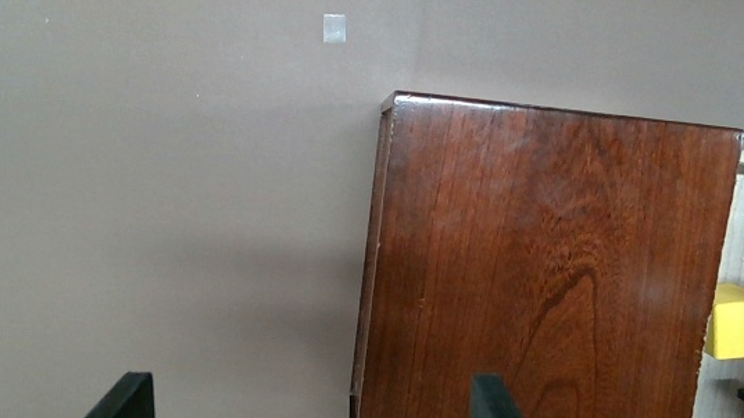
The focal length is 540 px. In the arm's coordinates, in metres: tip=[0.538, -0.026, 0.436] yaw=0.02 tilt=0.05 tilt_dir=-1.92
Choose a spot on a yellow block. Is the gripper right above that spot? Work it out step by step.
Yellow block: pixel (739, 333)
Going straight down, the gripper lands at: (344, 191)
Gap right in the picture ≈ 0.330 m
Gap up in the picture ≈ -0.104 m
Picture right, in the arm's axes = (cos(yaw), sin(yaw)) = (cos(0.02), sin(0.02)) = (1.000, 0.020)
Picture up, in the arm's axes = (-sin(yaw), cos(yaw)) = (-0.020, 1.000)
Move = gap right * picture right + gap up * picture up = 0.330 * (1.000, 0.020) + (-0.104) * (-0.020, 1.000) = (0.332, -0.097) m
Goal = tip + move = (0.538, -0.026) + (0.332, -0.097) = (0.870, -0.123) m
Length of the move = sqrt(0.332^2 + (-0.097)^2) = 0.346 m
Lined up (within 0.02 m)? 0.346 >= 0.02, so no
